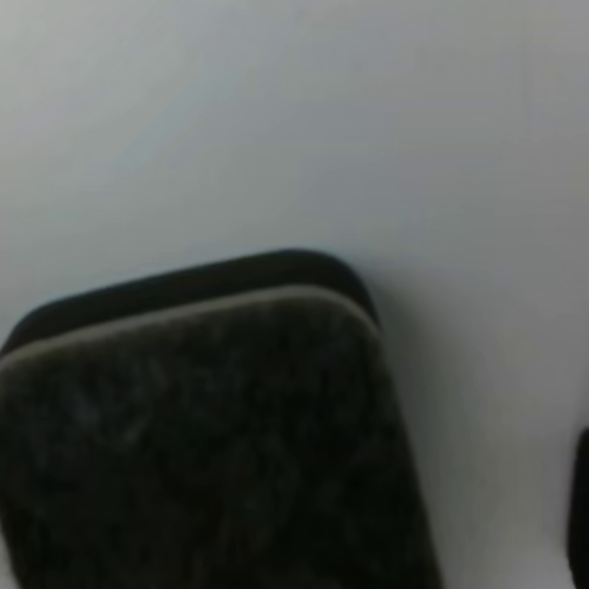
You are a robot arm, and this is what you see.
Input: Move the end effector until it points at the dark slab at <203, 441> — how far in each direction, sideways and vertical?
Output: Left 0.004 m and up 0.016 m
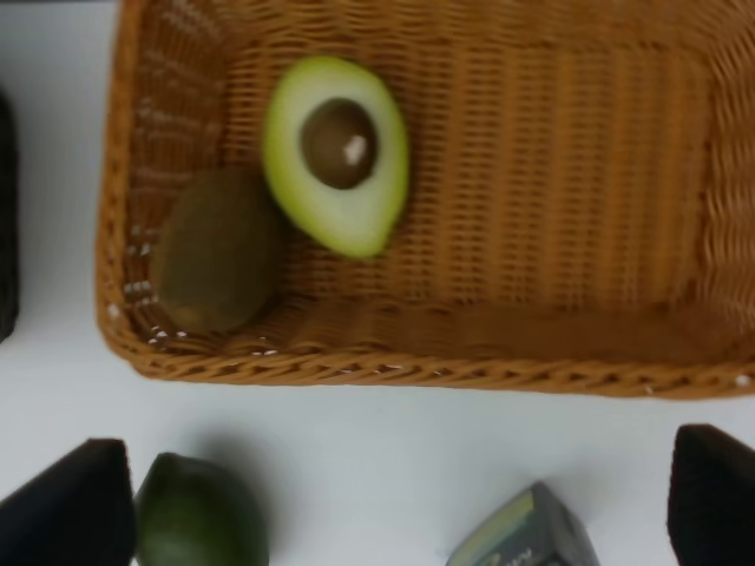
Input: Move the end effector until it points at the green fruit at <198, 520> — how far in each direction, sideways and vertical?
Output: Left 0.079 m and down 0.131 m
